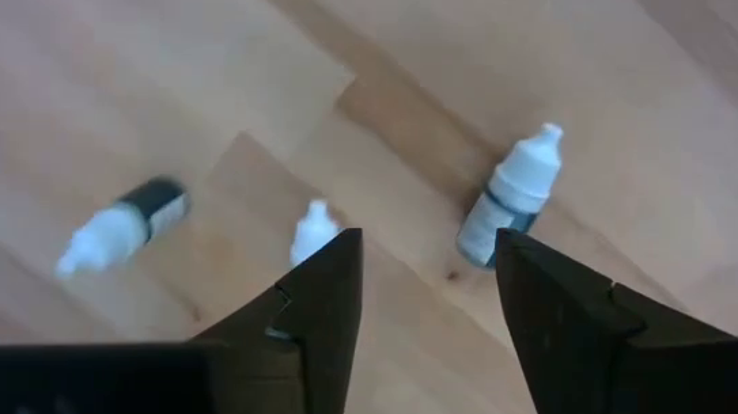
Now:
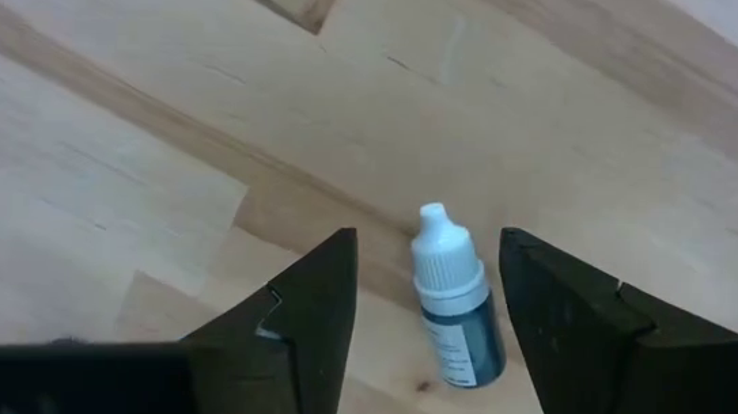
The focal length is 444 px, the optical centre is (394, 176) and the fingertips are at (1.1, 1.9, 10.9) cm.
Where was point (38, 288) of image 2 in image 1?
[152, 128]
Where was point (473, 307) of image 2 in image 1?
[533, 211]
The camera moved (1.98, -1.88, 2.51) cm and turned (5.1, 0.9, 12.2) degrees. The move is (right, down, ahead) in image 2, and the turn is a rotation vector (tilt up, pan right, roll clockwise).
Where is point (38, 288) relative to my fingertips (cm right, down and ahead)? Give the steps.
In image 1: (152, 128)
Lens distortion: small
With the camera's turn undone = (152, 128) rotated by (-5.1, -0.9, -12.2) degrees = (143, 220)
Disparity in x = 143 - 38 = 105 px
Pixels from centre = 143 - 394 = -251 px
Depth = (focal length * move right - pixels from centre * move ahead) / disparity = (444 * 1.98 - (-251) * 2.51) / 105 = (879.12 - (-630.01)) / 105 = 1509.13 / 105 = 14.4 cm
Right of the camera: about -11.7 cm
Down from the camera: about 3.7 cm
Offset = (right, down, depth) - fingertips = (-11.7, 3.7, 14.4) - (1.1, 1.9, 10.9) = (-12.8, 1.8, 3.5) cm
Between the fingers? no
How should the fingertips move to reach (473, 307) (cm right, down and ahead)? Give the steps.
In image 1: (533, 211)
Lens distortion: small
With the camera's turn undone = (533, 211) rotated by (-5.1, -0.9, -12.2) degrees = (535, 221)
Disparity in y = 221 - 307 = -86 px
Pixels from centre = 221 - 176 = 45 px
Depth = (focal length * move down - pixels from centre * move ahead) / disparity = (444 * (-1.88) - 45 * 2.51) / (-86) = (-834.72 - 112.95) / (-86) = -947.67 / (-86) = 11.0 cm
Right of the camera = (x - centre x) * depth / focal length = (473 - 394) * 11.0 / 444 = 2.0 cm
Down from the camera = (y - centre y) * depth / focal length = (307 - 176) * 11.0 / 444 = 3.2 cm
Offset = (right, down, depth) - fingertips = (2.0, 3.2, 11.0) - (1.1, 1.9, 10.9) = (0.9, 1.3, 0.1) cm
Between the fingers? maybe
